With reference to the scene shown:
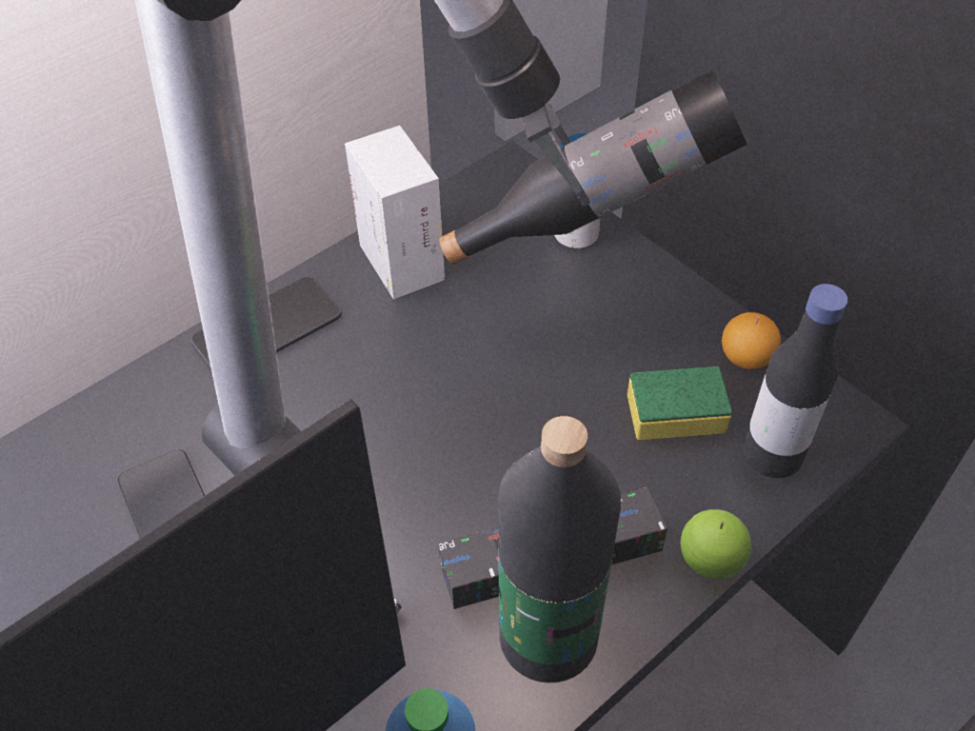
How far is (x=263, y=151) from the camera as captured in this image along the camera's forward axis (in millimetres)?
1348

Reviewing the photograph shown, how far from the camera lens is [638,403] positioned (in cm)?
104.7

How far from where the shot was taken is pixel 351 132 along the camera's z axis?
4.710ft

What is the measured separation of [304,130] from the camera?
1374 millimetres

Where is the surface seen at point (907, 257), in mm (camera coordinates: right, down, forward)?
(515, -132, 1286)

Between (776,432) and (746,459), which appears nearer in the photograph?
(776,432)

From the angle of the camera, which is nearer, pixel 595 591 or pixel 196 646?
pixel 196 646

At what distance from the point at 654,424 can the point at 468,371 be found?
0.684ft

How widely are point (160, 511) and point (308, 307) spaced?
0.936 ft

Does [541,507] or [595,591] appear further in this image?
[595,591]

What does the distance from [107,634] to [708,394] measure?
0.682 metres

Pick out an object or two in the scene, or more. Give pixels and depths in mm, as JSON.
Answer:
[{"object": "bottle", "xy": [796, 388], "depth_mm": 926}]

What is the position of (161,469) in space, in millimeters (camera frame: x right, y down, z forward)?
(-322, 103, 1038)

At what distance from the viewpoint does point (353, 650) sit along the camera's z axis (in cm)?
72.9

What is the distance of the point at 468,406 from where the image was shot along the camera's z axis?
109.3 centimetres

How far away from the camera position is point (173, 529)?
0.505m

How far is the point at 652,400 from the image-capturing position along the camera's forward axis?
3.442 feet

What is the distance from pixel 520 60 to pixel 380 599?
45.6 cm
